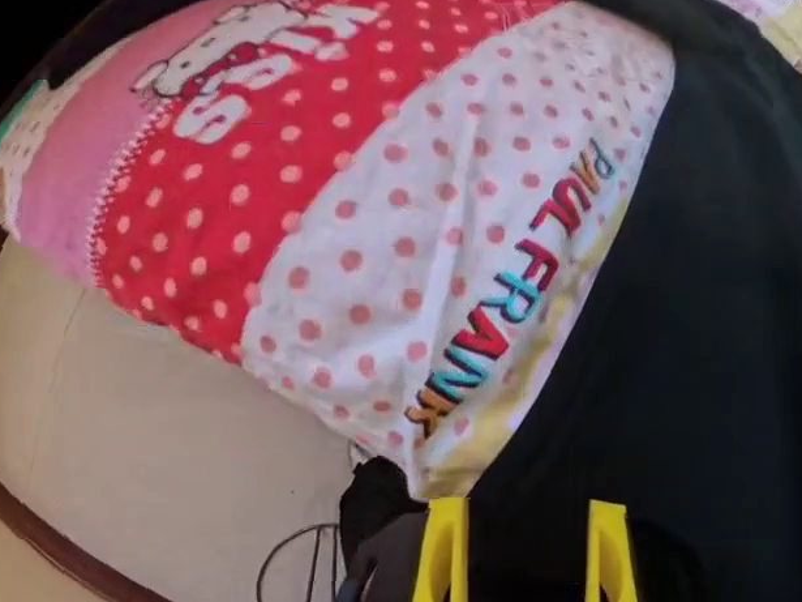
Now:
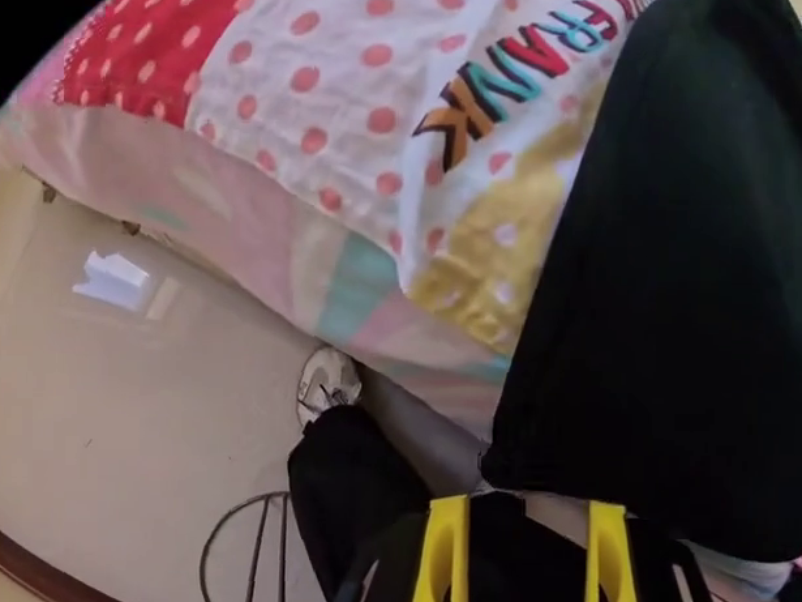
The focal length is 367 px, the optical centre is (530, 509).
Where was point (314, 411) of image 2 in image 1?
[363, 458]
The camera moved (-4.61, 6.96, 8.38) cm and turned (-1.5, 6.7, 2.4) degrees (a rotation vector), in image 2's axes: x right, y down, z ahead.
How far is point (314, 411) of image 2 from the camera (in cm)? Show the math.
In image 1: (363, 458)
Lens distortion: too large to triangulate
Depth by eye ≈ 60.0 cm
